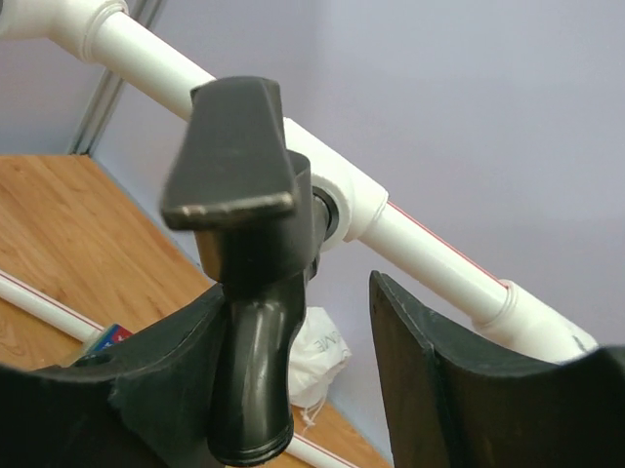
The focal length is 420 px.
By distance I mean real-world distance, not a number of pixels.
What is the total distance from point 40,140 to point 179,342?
2.752ft

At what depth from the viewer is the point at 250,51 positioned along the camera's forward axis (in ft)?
2.196

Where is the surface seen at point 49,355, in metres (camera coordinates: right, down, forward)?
(-0.290, 0.134, 0.459)

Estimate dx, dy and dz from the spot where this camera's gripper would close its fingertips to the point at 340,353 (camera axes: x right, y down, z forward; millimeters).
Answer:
(45, 152, 443)

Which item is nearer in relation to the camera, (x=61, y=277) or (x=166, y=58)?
(x=166, y=58)

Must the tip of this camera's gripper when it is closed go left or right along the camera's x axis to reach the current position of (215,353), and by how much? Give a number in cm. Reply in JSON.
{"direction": "left", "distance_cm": 1.8}

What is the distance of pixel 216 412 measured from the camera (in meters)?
0.099

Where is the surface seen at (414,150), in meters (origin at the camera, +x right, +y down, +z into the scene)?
(0.147, -0.120, 0.599)

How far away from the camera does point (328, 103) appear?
635mm

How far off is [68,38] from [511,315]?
245 millimetres

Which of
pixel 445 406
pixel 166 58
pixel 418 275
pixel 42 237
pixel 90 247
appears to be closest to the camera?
pixel 445 406

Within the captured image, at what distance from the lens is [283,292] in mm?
111

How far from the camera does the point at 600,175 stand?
1.700 ft

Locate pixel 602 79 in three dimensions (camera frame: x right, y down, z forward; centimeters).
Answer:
(35.3, -18.8, 50.2)

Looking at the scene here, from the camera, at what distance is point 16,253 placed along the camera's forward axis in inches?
21.00

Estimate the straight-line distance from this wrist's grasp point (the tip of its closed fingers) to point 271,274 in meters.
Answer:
0.048

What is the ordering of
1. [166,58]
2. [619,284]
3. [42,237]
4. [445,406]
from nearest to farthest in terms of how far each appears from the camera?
[445,406]
[166,58]
[619,284]
[42,237]

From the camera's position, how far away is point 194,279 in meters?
0.711

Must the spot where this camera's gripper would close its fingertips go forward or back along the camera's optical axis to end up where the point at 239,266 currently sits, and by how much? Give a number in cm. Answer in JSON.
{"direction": "back", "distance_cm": 5.1}

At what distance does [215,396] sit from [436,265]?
0.466 ft

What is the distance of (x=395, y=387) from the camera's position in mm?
110

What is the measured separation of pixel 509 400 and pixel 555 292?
0.594 meters

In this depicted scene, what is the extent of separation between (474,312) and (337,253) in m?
0.448

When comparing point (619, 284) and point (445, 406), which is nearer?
point (445, 406)

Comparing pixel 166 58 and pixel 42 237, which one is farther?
pixel 42 237

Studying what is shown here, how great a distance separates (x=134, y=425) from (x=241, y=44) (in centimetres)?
70.5

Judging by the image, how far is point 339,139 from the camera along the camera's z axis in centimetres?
63.7
